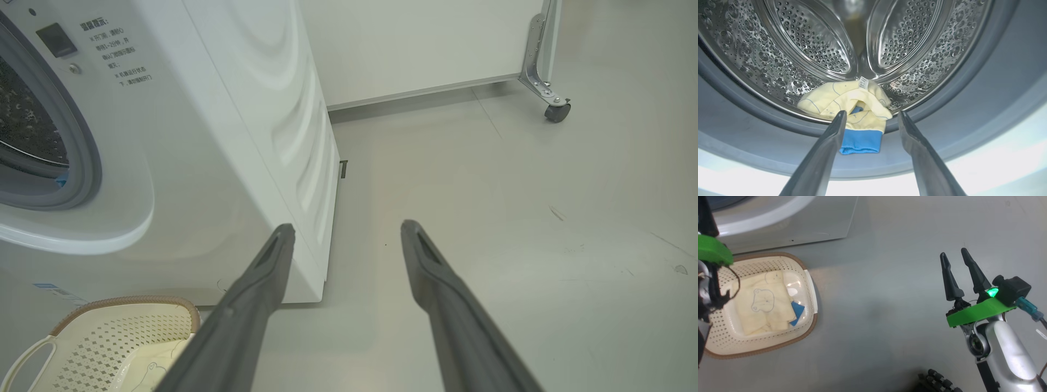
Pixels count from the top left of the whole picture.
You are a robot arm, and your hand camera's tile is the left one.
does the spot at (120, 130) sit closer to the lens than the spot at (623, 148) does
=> Yes
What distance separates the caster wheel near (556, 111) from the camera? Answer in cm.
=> Maybe 70.1 cm.
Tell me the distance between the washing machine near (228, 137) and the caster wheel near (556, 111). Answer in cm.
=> Just about 81.7 cm.
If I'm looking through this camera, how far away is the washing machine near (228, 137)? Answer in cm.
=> That's 25.1 cm.
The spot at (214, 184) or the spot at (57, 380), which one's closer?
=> the spot at (214, 184)
